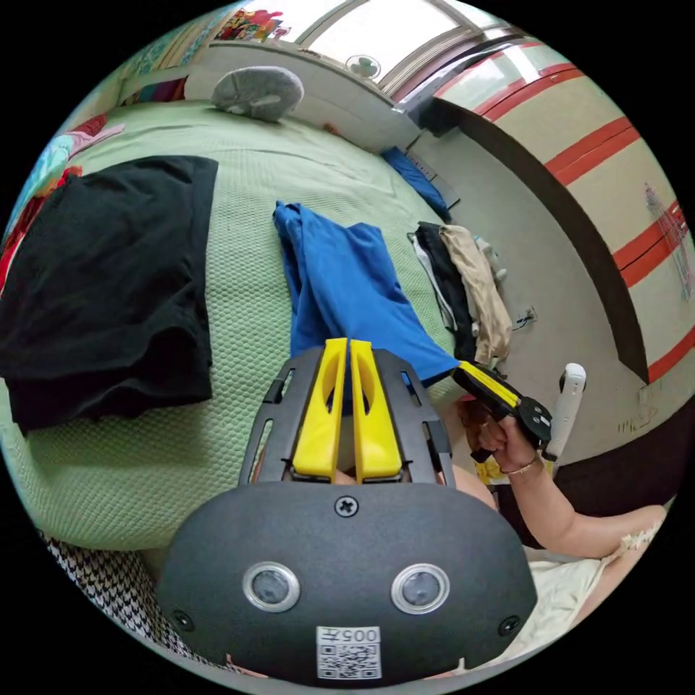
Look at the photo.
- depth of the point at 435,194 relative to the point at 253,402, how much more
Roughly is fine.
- Close to 104 centimeters.
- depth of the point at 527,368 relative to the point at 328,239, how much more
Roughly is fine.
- Close to 87 centimeters.
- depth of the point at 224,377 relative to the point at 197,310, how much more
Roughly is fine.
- Close to 5 centimeters.
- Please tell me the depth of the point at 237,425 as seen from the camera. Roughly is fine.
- Roughly 22 centimeters from the viewpoint.
